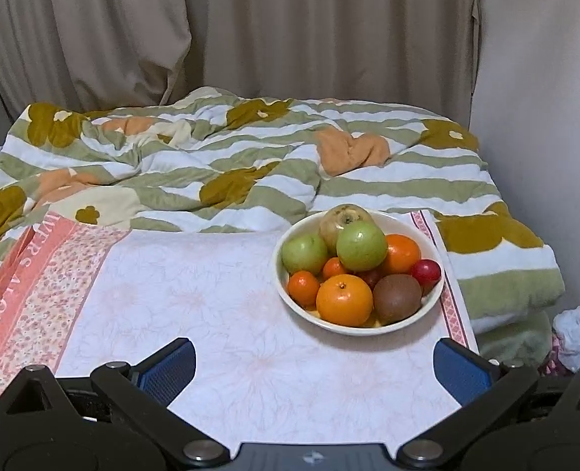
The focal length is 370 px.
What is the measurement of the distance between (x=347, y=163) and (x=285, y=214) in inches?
10.99

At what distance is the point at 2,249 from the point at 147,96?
0.886 metres

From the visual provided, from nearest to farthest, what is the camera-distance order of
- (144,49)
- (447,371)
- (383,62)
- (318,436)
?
1. (447,371)
2. (318,436)
3. (144,49)
4. (383,62)

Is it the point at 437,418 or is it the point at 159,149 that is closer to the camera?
the point at 437,418

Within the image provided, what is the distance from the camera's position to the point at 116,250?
1.673 feet

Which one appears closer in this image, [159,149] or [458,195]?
[458,195]

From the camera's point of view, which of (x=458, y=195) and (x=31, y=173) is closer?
(x=458, y=195)

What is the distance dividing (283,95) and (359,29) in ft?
1.389

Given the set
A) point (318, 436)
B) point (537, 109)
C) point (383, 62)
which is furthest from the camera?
point (383, 62)

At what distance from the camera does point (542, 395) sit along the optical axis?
69 mm

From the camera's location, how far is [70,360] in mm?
368

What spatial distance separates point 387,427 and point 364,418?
0.90 inches

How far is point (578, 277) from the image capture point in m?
0.715

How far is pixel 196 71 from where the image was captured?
1402mm

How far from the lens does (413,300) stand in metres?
0.363

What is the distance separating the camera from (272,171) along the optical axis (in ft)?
3.077

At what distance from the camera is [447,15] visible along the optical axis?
1.181 metres

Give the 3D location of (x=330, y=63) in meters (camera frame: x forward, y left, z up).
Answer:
(1.376, -0.153, 0.684)

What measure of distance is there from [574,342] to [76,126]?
151.7 cm

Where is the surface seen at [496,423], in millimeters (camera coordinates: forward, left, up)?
(60, -41, -38)

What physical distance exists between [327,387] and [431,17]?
4.657ft

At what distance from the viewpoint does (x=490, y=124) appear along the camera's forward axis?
1159 millimetres

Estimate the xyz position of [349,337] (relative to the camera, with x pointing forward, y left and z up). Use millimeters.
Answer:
(384, -63, -108)
